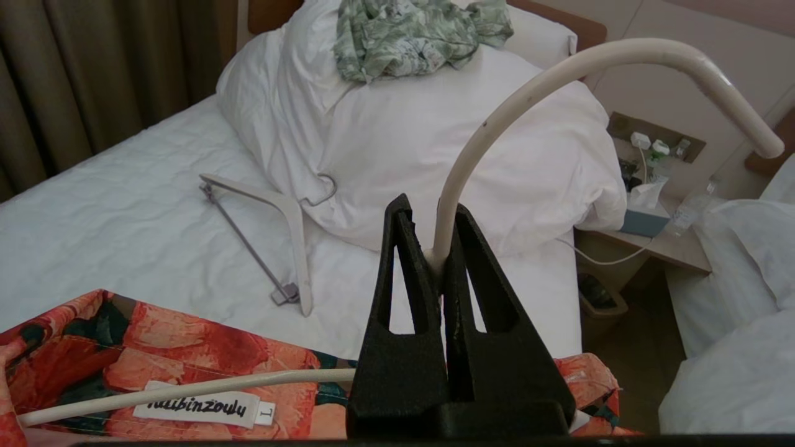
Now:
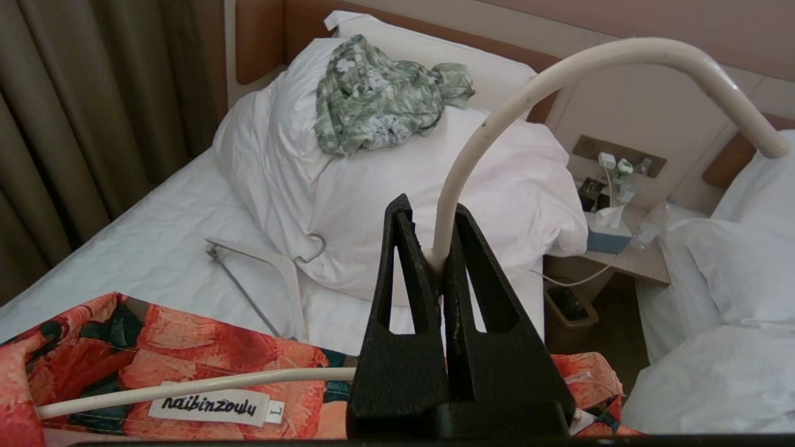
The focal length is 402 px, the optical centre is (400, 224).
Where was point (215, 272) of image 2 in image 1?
[208, 211]
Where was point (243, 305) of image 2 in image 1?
[237, 247]
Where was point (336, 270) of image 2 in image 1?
[347, 214]
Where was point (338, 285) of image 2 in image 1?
[348, 233]
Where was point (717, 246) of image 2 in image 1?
[771, 228]
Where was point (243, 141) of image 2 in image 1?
[250, 77]
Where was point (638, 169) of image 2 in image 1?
[674, 152]
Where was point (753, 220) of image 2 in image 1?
out of view
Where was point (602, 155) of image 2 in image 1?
[636, 135]
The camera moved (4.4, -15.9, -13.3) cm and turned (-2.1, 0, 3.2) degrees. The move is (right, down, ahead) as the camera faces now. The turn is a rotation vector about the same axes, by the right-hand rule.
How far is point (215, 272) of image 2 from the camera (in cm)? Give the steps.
Same point in image 1: (208, 211)
Lens distortion: small
With the camera's turn undone = (208, 211) rotated by (2.1, 0, -3.2) degrees = (207, 207)
Disparity in y = 207 - 272 = -65 px
Pixels from centre = 207 - 224 = -17 px
Depth = (focal length × move down - pixels from centre × move ahead) / disparity = (402 × (-15.9) - (-17) × (-13.3)) / (-65) = (-6391.8 - 226.1) / (-65) = -6617.9 / (-65) = 101.8 cm
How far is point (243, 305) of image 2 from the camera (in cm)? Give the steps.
Same point in image 1: (237, 247)
Lens distortion: small
With the camera's turn undone = (237, 247) rotated by (2.1, 0, -3.2) degrees = (238, 241)
Disparity in y = 241 - 305 = -64 px
Pixels from centre = 241 - 224 = 17 px
Depth = (focal length × move down - pixels from centre × move ahead) / disparity = (402 × (-15.9) - 17 × (-13.3)) / (-64) = (-6391.8 - (-226.1)) / (-64) = -6165.7 / (-64) = 96.3 cm
